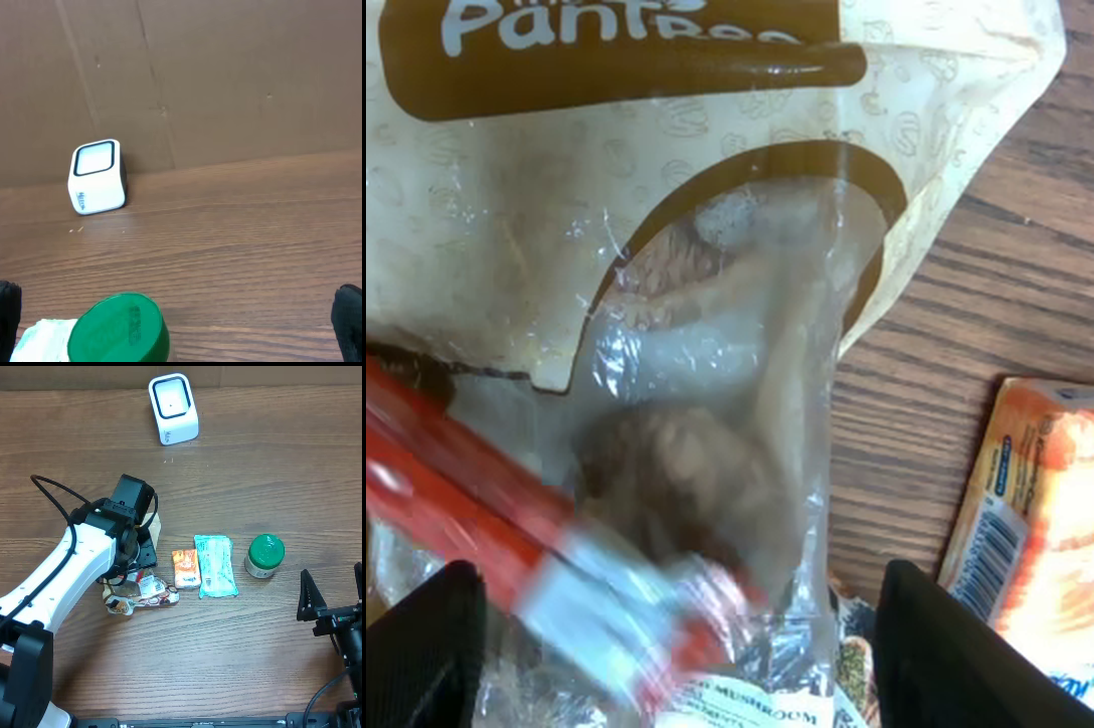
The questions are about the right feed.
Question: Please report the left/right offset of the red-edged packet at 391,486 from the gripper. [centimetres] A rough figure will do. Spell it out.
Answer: Left five centimetres

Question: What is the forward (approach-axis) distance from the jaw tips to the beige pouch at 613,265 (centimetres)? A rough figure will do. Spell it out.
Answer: Three centimetres

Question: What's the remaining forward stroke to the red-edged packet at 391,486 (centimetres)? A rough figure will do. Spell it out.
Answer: Two centimetres

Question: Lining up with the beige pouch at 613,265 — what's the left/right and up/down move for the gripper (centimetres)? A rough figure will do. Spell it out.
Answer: Left one centimetre, up four centimetres

